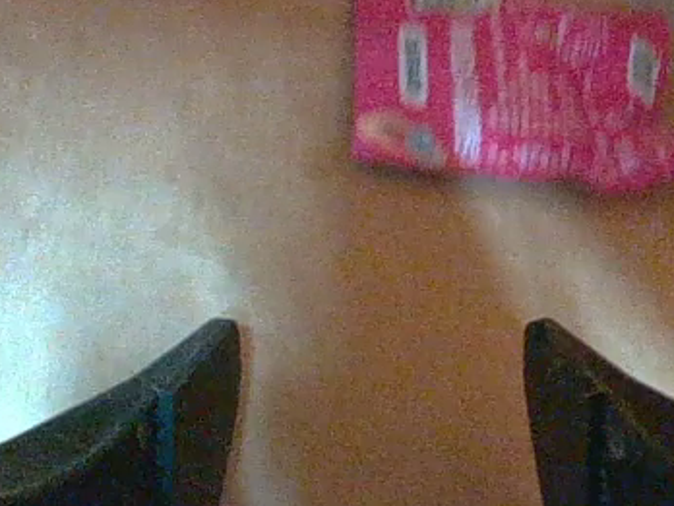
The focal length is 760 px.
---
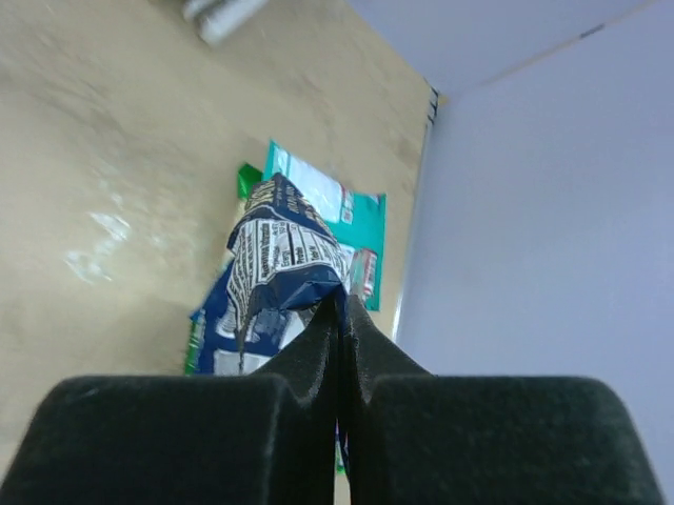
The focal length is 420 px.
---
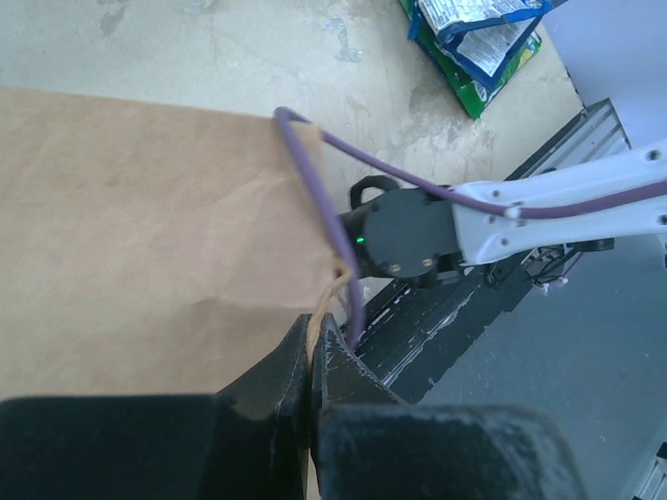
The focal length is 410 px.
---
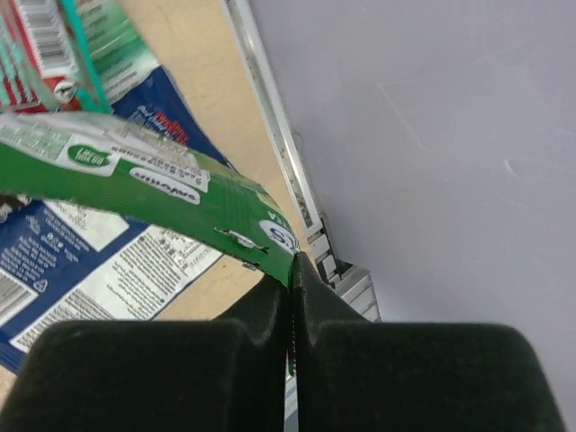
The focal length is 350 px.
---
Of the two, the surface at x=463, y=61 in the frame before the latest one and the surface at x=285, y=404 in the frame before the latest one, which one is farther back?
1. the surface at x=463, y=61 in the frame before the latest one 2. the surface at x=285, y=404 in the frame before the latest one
1

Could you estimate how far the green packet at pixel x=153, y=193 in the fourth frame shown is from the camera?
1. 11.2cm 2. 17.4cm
1

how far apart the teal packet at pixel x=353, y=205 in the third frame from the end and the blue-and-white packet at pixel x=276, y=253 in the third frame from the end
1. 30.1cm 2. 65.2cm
1

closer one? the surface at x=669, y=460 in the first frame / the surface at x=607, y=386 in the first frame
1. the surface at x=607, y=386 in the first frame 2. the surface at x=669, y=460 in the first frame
2

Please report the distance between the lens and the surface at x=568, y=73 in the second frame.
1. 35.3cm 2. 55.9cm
2

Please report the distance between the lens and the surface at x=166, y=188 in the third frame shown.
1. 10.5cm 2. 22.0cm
2

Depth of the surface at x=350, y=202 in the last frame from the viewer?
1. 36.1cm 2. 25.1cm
1

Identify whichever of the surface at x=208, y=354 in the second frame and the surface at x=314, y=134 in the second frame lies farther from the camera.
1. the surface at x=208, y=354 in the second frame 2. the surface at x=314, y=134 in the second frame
2

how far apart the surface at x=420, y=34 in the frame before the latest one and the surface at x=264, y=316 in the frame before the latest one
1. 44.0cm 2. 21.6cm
1

